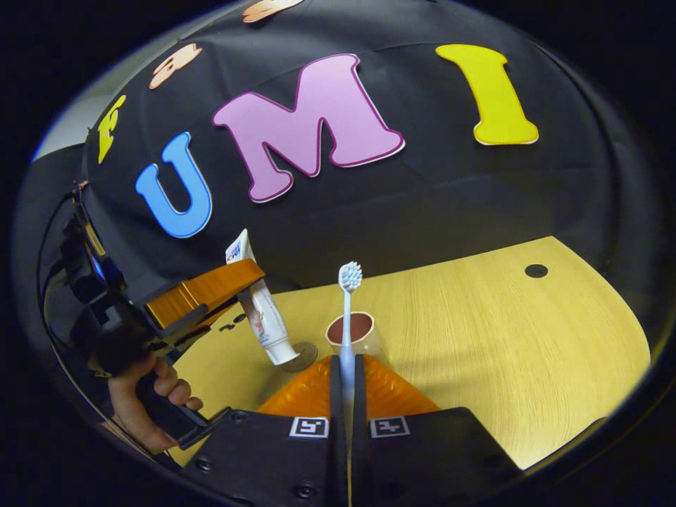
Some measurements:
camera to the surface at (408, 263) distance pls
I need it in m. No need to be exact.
0.55 m.
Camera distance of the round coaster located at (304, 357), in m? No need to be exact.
0.39 m.
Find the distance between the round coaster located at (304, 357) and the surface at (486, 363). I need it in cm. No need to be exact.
32 cm.
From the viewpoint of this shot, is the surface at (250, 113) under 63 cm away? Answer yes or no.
Yes.
